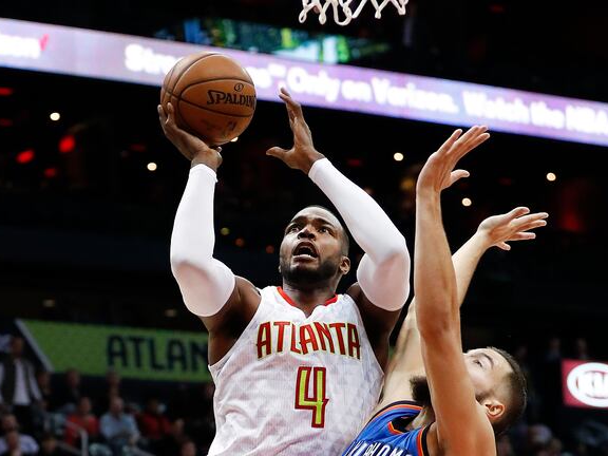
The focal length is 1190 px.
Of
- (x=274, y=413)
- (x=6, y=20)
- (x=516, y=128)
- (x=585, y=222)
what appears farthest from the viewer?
(x=585, y=222)

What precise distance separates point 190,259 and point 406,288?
0.81m

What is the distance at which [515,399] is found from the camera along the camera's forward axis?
3889mm

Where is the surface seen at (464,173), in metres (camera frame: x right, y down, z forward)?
(0.53, -0.18, 3.87)

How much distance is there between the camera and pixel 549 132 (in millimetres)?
15375

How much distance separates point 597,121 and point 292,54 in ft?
14.1

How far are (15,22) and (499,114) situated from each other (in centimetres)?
612

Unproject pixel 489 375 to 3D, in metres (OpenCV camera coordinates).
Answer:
(0.61, 0.48, 3.90)

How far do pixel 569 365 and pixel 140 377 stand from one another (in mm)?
5333

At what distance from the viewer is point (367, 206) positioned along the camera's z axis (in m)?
4.05

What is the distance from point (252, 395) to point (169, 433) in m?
7.89

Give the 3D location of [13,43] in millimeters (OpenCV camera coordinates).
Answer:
(-3163, -2004, 12891)

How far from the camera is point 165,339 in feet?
45.0

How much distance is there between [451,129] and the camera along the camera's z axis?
49.8 feet

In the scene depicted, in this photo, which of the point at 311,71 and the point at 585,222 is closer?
the point at 311,71

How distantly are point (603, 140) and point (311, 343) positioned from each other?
1225 cm

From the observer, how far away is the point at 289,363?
407 centimetres

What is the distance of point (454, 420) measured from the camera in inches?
137

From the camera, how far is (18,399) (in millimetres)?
11578

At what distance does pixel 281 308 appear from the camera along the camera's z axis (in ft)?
13.8

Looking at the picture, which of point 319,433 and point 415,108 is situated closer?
point 319,433

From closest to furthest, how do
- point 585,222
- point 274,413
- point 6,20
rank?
1. point 274,413
2. point 6,20
3. point 585,222

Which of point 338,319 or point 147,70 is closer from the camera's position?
point 338,319
